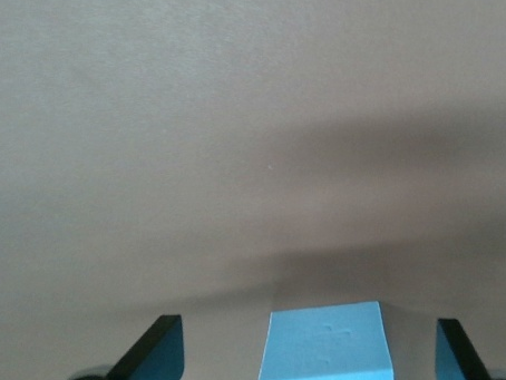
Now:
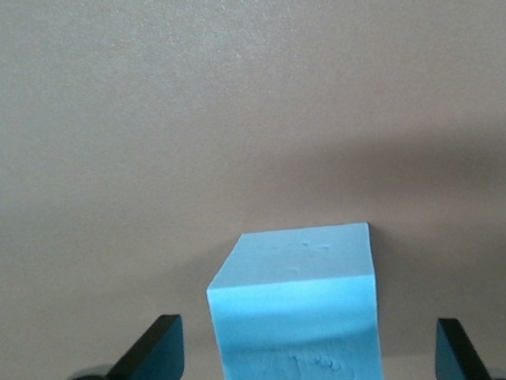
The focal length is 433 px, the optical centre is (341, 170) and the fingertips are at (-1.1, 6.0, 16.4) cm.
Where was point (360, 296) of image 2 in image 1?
out of view
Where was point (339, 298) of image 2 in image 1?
out of view
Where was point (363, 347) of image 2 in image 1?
out of view
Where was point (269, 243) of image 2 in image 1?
[297, 325]
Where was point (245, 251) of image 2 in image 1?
[279, 335]
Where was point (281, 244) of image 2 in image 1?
[308, 327]
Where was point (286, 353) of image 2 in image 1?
out of view
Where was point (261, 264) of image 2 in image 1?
[296, 353]
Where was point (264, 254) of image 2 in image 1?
[296, 340]
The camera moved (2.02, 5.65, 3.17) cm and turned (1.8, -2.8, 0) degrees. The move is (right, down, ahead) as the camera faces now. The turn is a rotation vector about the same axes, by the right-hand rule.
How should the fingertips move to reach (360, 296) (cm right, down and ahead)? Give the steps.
In image 1: out of view, so can't triangulate
Estimated depth ≈ 15.3 cm
Right of the camera = (x - centre x) · depth / focal length = (360 - 341) · 15.3 / 433 = 0.7 cm
Down from the camera = (y - centre y) · depth / focal length = (296 - 170) · 15.3 / 433 = 4.5 cm
From the fingertips = (right, down, depth) - fingertips = (0.7, 4.5, 15.3) - (-1.1, 6.0, 16.4) = (1.8, -1.5, -1.1) cm
Between the fingers? maybe
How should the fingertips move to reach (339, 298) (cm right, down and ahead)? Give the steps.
In image 1: out of view, so can't triangulate
Estimated depth ≈ 15.3 cm
Right of the camera = (x - centre x) · depth / focal length = (339 - 341) · 15.3 / 433 = -0.1 cm
Down from the camera = (y - centre y) · depth / focal length = (298 - 170) · 15.3 / 433 = 4.5 cm
From the fingertips = (right, down, depth) - fingertips = (-0.1, 4.5, 15.3) - (-1.1, 6.0, 16.4) = (1.0, -1.5, -1.1) cm
Between the fingers? maybe
